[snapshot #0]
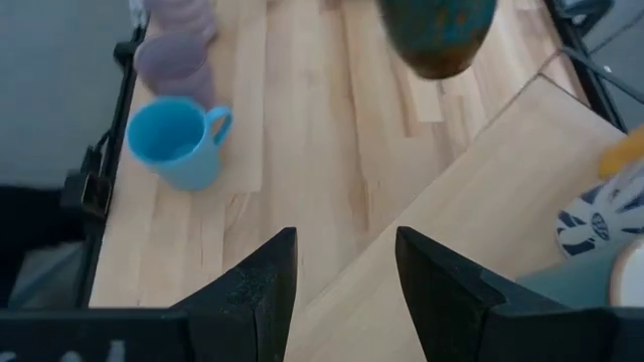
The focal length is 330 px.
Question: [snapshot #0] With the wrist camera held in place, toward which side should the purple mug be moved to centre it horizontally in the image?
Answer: Right

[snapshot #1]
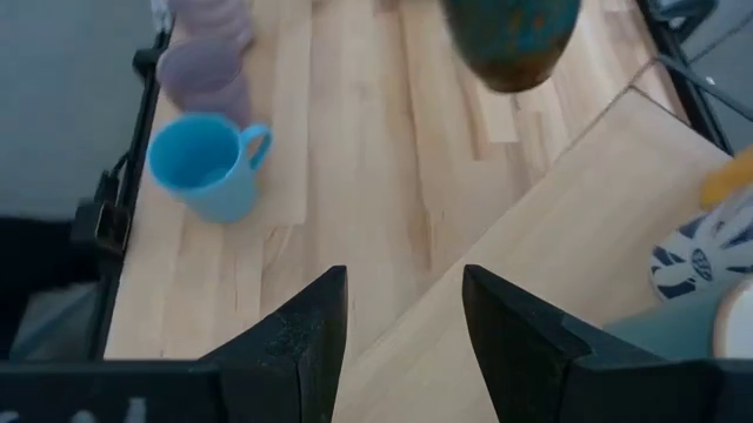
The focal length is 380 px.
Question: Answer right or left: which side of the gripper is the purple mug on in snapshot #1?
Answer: Left

